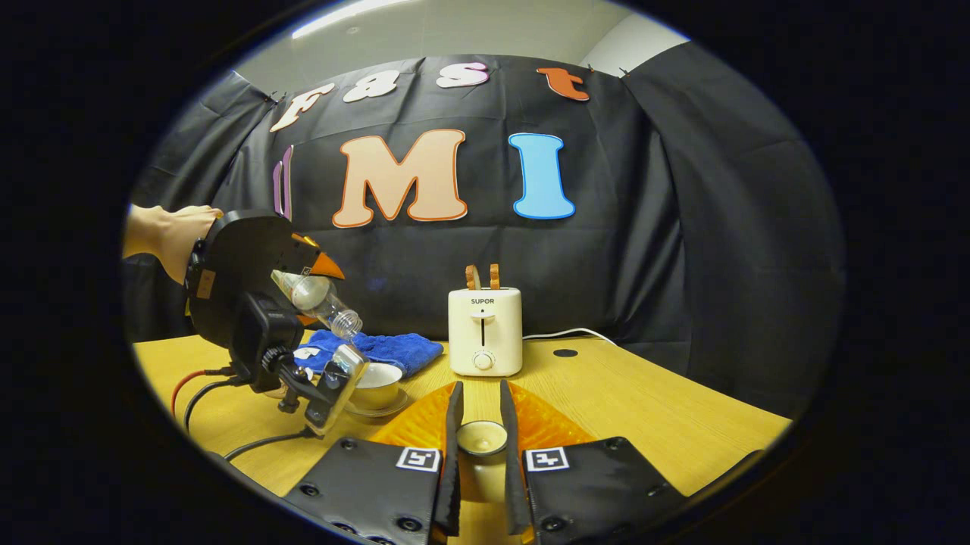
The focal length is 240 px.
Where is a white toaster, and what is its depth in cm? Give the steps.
Pixel: (483, 309)
Endpoints: (448, 333), (521, 331)
Size in the image = sqrt((521 - 448)^2 + (333 - 331)^2) = 73 px
Real size: about 12.3 cm
Depth = focal length * real size / size in the image = 240 * 12.3 / 73 = 40.4 cm
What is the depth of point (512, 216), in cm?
60.4
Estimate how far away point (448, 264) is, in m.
0.610
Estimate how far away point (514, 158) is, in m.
0.598
